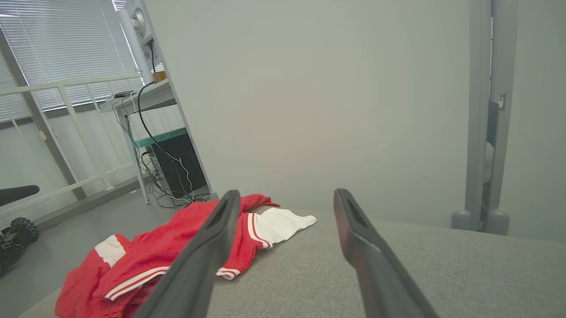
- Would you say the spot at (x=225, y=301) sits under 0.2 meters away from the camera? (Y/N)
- N
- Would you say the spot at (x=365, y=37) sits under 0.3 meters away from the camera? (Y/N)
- N
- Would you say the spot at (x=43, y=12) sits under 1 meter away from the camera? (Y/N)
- N
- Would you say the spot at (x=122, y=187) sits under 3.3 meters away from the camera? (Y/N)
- Y
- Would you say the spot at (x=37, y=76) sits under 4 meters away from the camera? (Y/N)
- Y
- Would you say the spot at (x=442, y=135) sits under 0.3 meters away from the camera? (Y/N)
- N
